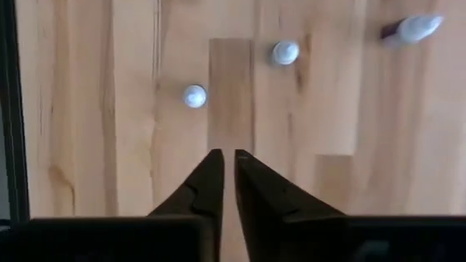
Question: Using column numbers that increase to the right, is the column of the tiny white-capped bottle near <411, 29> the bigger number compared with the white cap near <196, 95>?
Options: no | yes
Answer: yes

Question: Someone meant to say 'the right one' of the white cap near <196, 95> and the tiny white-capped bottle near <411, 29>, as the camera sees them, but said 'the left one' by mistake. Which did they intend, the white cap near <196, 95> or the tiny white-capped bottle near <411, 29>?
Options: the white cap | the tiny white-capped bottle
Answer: the tiny white-capped bottle

